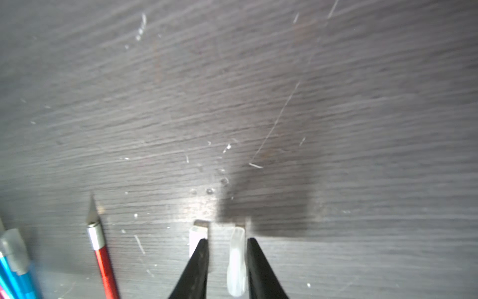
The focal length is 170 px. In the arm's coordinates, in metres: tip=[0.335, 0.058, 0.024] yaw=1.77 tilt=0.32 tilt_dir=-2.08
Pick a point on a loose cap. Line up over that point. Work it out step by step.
Loose cap: at (235, 258)
Spot straight below the gripper: (237, 230)
Error right in the image ≈ -0.001 m
Error up in the image ≈ -0.018 m
Image right, in the arm's axes = (cos(yaw), sin(yaw)) = (cos(1.77), sin(1.77)) = (-0.198, 0.980)
Image up, in the arm's axes = (-sin(yaw), cos(yaw)) = (-0.980, -0.198)
Move = error right · image right + error up · image up = -0.001 · (-0.198, 0.980) + (-0.018) · (-0.980, -0.198) = (0.018, 0.003) m
New position = tip + move = (0.335, 0.058) + (0.018, 0.003) = (0.353, 0.061) m
Distance to move = √(0.018² + 0.003²) = 0.018 m
Lined up already (within 0.02 m)? 0.018 < 0.02, so yes
